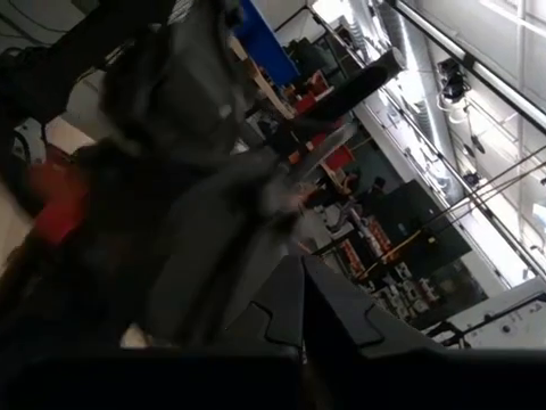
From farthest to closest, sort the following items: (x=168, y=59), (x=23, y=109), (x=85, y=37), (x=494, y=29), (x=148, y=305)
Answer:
(x=494, y=29) → (x=23, y=109) → (x=85, y=37) → (x=168, y=59) → (x=148, y=305)

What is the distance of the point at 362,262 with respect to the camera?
9.276ft

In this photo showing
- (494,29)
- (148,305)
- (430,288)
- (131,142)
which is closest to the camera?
(148,305)

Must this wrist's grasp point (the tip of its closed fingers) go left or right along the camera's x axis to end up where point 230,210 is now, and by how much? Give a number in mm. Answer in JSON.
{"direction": "left", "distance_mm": 24}

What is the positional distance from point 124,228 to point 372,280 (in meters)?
2.764

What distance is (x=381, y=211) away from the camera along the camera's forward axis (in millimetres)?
2937

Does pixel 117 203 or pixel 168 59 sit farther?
pixel 168 59

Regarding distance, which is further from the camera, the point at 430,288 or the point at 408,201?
the point at 430,288

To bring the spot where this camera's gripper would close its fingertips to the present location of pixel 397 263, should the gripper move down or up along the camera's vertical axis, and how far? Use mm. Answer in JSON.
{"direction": "down", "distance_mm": 398}

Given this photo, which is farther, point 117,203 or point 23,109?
point 23,109

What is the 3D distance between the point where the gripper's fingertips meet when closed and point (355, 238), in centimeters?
296.6

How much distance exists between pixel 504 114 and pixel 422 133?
1.243 meters

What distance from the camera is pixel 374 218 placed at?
2.936 m

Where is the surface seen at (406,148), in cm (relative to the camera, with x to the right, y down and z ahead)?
(194.2, -81.9, 544.5)

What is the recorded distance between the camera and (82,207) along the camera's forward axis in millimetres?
157

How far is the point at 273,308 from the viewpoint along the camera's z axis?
0.233 feet

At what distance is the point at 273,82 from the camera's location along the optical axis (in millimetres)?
2675

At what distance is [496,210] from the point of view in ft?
15.331

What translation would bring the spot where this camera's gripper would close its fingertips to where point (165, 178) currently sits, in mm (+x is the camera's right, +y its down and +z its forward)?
(-47, -29, 24)

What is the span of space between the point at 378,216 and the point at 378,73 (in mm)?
1432

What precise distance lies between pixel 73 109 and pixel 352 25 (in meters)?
4.301

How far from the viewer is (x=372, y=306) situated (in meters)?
0.072

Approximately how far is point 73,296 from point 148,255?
71 mm

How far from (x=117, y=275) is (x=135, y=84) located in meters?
0.098

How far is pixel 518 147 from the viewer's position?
4183mm

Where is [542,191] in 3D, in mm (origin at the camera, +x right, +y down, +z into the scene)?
(2942, -142, 4093)

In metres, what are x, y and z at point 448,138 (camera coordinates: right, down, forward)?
(2.513, -0.952, 5.356)
